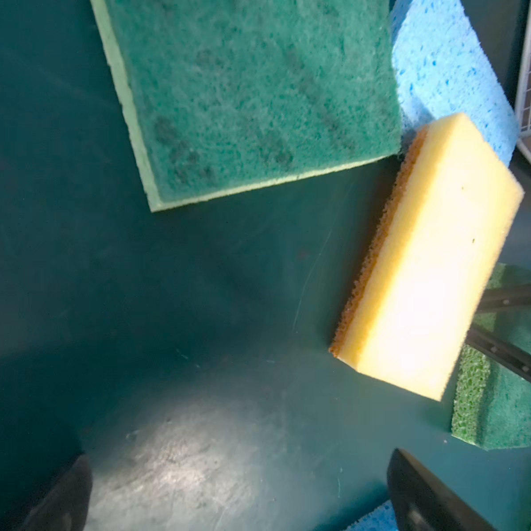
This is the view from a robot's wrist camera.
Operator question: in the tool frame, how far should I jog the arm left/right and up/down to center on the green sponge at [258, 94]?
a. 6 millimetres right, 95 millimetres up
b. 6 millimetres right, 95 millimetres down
a

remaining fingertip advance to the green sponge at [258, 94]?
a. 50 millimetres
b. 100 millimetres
a

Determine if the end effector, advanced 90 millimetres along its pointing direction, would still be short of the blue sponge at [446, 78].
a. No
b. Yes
b

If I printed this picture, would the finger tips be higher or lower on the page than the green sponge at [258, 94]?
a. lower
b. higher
a

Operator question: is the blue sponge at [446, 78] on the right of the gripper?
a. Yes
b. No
a

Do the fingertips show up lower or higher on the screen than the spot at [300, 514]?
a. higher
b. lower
a

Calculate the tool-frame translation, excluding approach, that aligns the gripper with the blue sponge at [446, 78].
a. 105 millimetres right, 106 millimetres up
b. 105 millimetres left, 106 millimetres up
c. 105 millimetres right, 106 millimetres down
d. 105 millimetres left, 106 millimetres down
a

